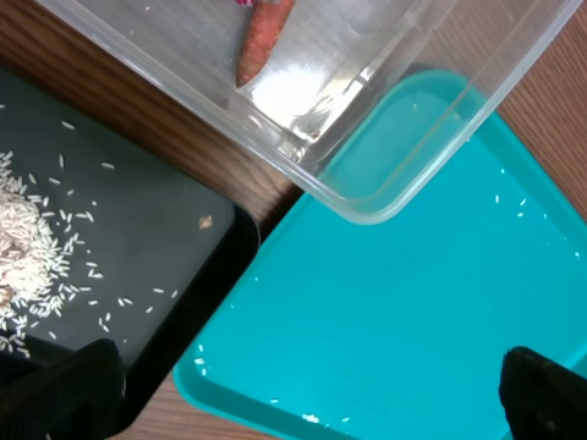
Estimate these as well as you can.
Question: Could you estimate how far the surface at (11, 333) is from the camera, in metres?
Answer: 0.258 metres.

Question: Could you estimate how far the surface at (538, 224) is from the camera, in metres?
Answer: 0.332 metres.

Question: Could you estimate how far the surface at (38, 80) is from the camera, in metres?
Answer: 0.212 metres.

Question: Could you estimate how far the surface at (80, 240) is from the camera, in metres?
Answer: 0.246 metres.

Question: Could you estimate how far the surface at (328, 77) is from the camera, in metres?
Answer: 0.243 metres.

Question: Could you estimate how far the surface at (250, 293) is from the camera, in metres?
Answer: 0.290 metres.

